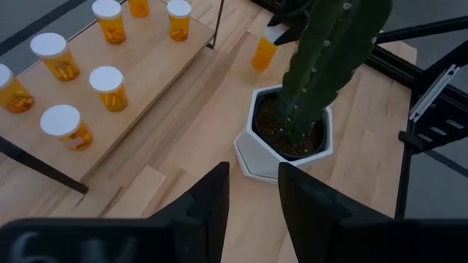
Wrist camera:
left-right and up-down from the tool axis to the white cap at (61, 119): Left by 237mm / down by 31mm
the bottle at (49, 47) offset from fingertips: Left by 287mm / up by 58mm / forward by 272mm
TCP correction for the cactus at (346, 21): Right by 80mm / up by 76mm
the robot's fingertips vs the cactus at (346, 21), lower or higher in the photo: Lower
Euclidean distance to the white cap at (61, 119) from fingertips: 308mm
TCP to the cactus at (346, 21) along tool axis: 113mm
